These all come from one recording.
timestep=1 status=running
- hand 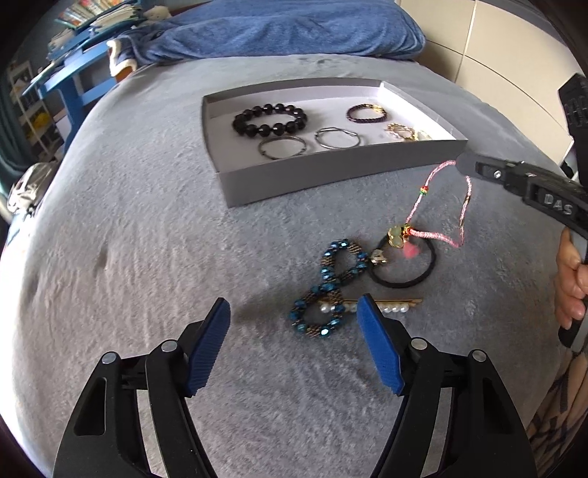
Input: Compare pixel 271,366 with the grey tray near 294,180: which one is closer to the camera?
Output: pixel 271,366
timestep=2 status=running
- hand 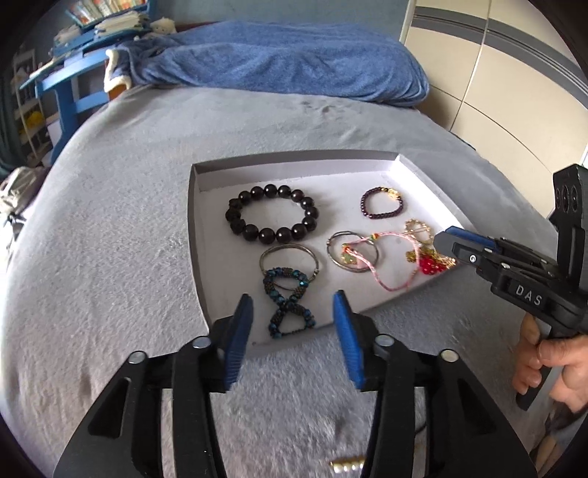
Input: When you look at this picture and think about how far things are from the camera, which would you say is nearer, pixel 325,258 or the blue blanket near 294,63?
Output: pixel 325,258
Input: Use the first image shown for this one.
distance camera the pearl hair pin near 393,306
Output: 5.0 inches
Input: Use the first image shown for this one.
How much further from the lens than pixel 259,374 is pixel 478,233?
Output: 2.2 inches
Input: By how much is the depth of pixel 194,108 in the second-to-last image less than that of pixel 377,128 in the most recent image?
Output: 8.3 inches
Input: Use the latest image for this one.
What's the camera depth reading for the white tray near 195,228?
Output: 6.7 inches
